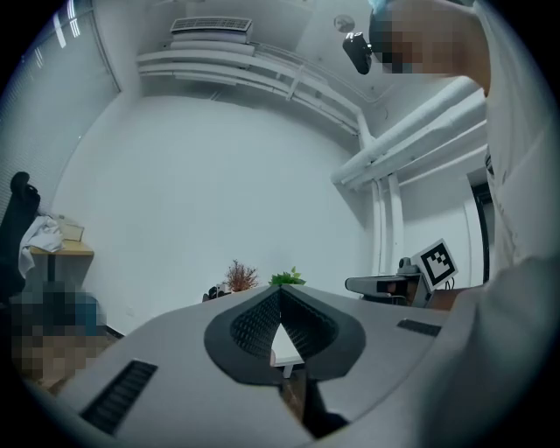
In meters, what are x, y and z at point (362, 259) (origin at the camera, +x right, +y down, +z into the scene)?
(0.938, 0.415, 1.315)

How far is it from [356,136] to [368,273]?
1.746 metres

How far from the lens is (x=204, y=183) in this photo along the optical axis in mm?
944

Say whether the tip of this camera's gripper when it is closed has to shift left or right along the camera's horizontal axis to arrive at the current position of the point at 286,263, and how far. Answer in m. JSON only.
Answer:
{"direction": "right", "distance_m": 0.051}

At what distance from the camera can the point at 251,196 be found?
3.433ft

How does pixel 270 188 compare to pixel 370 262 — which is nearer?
pixel 270 188

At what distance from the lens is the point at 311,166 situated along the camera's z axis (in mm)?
1328

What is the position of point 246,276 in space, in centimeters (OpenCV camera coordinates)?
(-22.0, 35.9, 83.5)

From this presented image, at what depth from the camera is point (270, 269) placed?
976 millimetres

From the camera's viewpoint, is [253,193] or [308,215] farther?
[308,215]

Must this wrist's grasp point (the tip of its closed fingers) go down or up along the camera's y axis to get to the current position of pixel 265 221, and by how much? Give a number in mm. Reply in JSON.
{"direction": "up", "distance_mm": 60}

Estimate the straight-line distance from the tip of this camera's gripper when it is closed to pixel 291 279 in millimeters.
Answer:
752

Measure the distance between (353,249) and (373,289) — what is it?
1294 millimetres

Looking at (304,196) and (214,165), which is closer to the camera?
(214,165)

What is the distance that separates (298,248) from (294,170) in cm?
74.7

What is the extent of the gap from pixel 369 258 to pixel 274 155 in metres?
1.565

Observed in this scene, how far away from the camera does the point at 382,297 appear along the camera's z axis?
16.5 cm

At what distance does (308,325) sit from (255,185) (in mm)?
1099

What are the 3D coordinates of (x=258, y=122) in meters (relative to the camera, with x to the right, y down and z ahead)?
(-0.226, -1.095, 1.240)

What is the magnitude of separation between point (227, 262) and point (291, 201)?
725mm

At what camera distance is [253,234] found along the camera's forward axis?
0.989 m

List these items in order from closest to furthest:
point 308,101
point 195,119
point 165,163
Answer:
point 165,163
point 195,119
point 308,101

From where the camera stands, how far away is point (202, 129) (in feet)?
3.361

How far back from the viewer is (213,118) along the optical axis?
42.67 inches

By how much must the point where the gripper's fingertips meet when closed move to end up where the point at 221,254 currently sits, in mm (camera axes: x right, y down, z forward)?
(-418, 173, 777)

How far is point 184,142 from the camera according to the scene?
3.106 ft

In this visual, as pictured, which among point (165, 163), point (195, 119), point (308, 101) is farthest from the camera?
point (308, 101)
